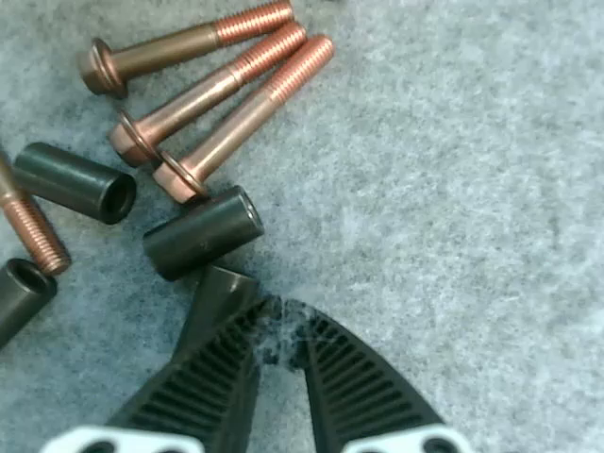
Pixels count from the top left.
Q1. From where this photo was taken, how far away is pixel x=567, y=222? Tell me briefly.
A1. Estimated at 13.5 centimeters.

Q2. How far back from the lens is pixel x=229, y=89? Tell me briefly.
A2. 14.5 centimeters, roughly.

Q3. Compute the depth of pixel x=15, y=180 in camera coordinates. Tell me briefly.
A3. Roughly 14.9 centimeters.

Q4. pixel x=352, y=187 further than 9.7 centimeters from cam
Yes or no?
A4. yes

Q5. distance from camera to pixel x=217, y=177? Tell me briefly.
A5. 14.7 centimeters or so.

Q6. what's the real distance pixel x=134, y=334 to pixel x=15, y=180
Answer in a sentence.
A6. I get 6.9 centimeters.

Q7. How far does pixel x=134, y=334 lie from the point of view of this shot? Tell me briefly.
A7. Roughly 14.2 centimeters.

